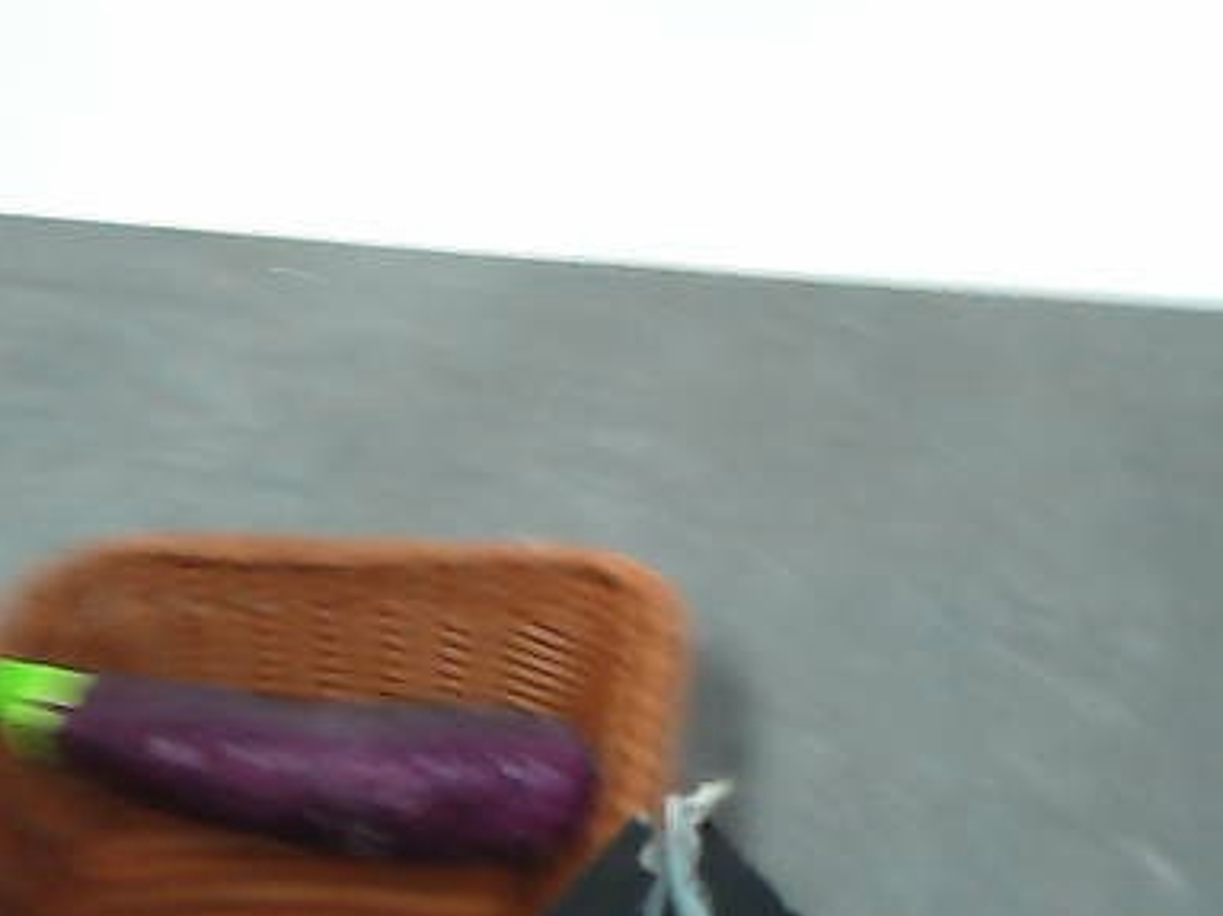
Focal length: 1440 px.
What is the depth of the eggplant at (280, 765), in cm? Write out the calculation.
Actual size: about 14.9 cm
Edge pixels: (7, 739), (592, 796)
Size in pixels = sqrt((592 - 7)^2 + (796 - 739)^2) = 588 px
Distance = focal length * actual size / size in pixels = 1440 * 14.9 / 588 = 36.5 cm
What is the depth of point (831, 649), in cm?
49.2
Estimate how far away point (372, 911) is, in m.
0.383
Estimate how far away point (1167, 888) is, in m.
0.407
